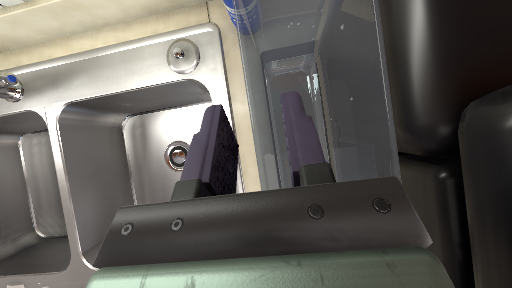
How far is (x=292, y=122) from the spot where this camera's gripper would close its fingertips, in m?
0.038

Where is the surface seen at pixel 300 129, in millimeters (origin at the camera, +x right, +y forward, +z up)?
(19, 92, 6)

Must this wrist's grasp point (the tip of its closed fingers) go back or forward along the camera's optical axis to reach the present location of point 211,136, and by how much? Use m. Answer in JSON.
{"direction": "back", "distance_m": 0.029}

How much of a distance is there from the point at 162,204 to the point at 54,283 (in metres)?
0.660

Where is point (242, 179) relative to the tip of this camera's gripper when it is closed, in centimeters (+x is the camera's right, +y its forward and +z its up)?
(-2.7, 27.8, -8.2)

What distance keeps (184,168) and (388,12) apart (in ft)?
0.411

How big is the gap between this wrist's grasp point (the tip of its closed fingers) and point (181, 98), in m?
0.455

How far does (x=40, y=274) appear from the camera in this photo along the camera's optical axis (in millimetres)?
486

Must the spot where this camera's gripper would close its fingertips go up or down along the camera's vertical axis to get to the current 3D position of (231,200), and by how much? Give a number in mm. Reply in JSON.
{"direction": "down", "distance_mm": 32}

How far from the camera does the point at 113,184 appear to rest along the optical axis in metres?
0.571

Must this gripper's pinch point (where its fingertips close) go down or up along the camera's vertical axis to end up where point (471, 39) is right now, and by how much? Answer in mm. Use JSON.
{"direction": "up", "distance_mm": 30}

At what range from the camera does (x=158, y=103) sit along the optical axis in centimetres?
54.7

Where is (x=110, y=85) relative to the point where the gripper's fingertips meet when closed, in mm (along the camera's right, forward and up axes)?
(-301, 303, 108)

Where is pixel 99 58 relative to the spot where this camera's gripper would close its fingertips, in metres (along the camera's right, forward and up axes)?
(-0.324, 0.303, 0.163)

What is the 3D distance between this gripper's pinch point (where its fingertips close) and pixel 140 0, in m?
0.396

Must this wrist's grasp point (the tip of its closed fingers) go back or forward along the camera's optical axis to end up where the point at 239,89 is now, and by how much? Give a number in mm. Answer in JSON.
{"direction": "forward", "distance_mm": 272}

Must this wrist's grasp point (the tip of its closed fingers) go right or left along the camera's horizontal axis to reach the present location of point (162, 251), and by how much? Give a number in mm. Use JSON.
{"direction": "left", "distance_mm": 28}

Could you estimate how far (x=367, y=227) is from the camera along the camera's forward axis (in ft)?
0.181

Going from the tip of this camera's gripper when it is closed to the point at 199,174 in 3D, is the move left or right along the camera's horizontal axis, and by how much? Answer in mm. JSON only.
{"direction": "left", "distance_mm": 24}
